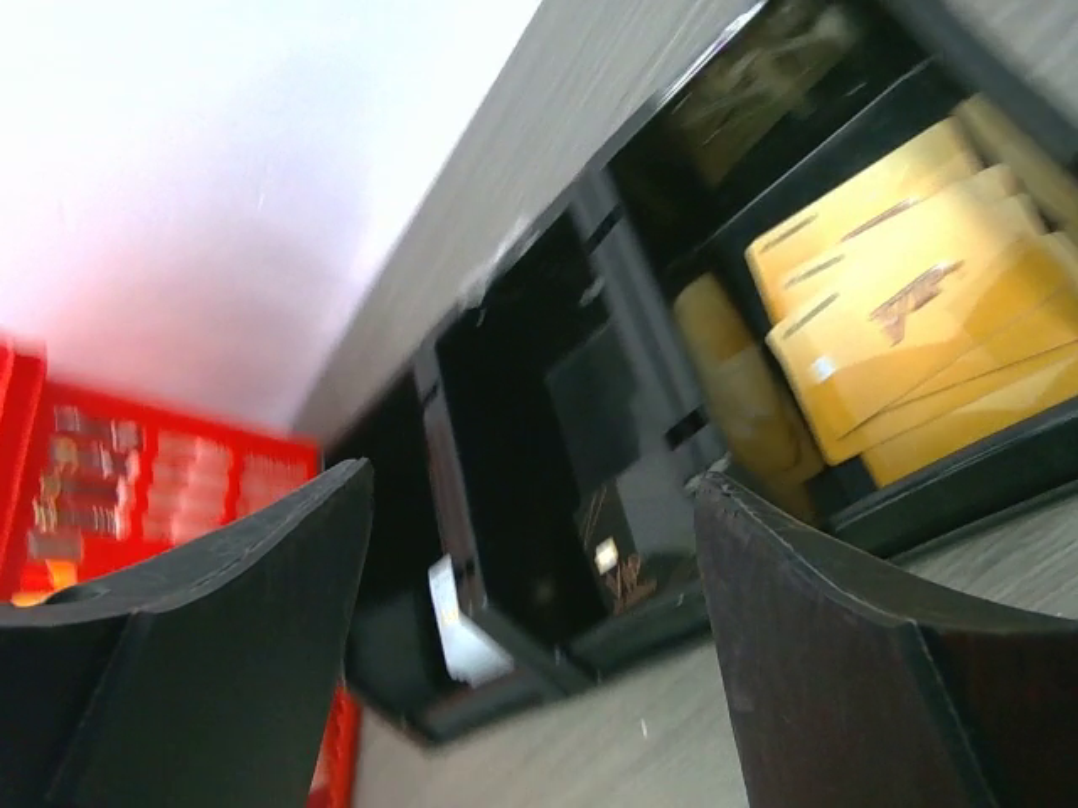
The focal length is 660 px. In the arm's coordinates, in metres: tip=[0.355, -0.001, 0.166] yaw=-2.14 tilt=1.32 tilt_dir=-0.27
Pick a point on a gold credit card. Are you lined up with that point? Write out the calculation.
Gold credit card: at (937, 159)
Going straight down, the gripper lands at: (830, 533)
Error right in the image ≈ 0.058 m
Error up in the image ≈ 0.128 m
Image right, in the arm's axes = (cos(yaw), sin(yaw)) = (cos(-2.14), sin(-2.14)) = (-0.539, -0.842)
Image up, in the arm's axes = (-sin(yaw), cos(yaw)) = (0.842, -0.539)
Move = error right × image right + error up × image up = 0.058 × (-0.539, -0.842) + 0.128 × (0.842, -0.539) = (0.077, -0.118) m
Goal = tip + move = (0.355, -0.001) + (0.077, -0.118) = (0.432, -0.119) m
Distance to move = √(0.077² + (-0.118)²) = 0.141 m
Lined up (within 0.02 m)? 0.141 ≥ 0.02, so no
